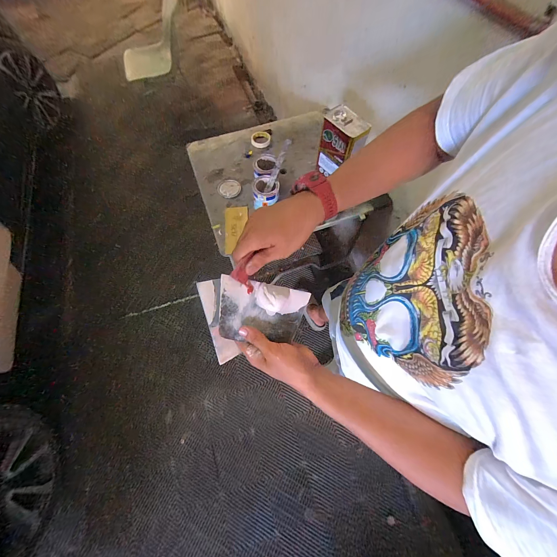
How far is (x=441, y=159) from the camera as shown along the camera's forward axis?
386 mm

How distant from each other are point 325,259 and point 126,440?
1.495 meters

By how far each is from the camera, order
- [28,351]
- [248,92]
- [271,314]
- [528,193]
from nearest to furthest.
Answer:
[528,193], [271,314], [28,351], [248,92]

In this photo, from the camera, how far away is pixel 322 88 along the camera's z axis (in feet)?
4.064

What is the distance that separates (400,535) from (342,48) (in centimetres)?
198.3

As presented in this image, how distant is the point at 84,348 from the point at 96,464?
560 millimetres

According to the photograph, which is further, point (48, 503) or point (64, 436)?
point (64, 436)

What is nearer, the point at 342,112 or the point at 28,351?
the point at 342,112

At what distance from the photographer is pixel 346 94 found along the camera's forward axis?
1.079 metres

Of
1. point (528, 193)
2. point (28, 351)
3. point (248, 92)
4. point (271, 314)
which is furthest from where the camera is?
point (248, 92)

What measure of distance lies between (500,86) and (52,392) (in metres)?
1.743

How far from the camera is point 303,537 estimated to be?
44.90 inches

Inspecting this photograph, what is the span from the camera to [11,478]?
96.0 cm

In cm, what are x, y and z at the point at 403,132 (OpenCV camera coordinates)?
(18.6, -21.7, 36.9)

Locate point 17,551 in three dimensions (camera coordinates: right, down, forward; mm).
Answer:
(-925, 968, 878)

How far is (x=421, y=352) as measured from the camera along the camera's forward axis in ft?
0.901

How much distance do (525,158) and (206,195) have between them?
104.4 centimetres

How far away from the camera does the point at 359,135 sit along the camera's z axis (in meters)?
0.871

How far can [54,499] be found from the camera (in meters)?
1.025

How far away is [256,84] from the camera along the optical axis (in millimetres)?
2342

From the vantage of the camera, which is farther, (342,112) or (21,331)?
(21,331)

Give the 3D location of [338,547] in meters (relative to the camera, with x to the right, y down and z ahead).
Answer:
(0.269, 1.199, 1.102)

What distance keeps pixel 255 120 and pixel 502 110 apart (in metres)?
2.551
